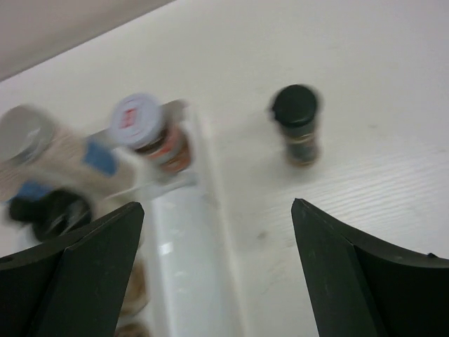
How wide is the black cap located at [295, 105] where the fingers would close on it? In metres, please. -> roughly 0.04 m
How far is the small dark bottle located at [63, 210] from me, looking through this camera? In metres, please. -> roughly 0.24 m
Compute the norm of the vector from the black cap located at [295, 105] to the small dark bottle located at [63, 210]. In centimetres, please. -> roughly 22 cm
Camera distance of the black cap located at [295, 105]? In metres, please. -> roughly 0.23 m
